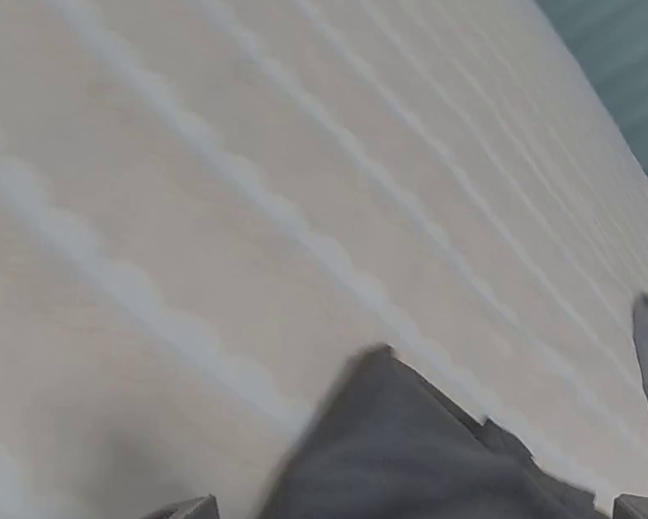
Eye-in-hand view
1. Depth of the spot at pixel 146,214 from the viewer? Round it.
around 7 inches
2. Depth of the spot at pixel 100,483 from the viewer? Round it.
around 5 inches
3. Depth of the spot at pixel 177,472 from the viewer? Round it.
around 5 inches
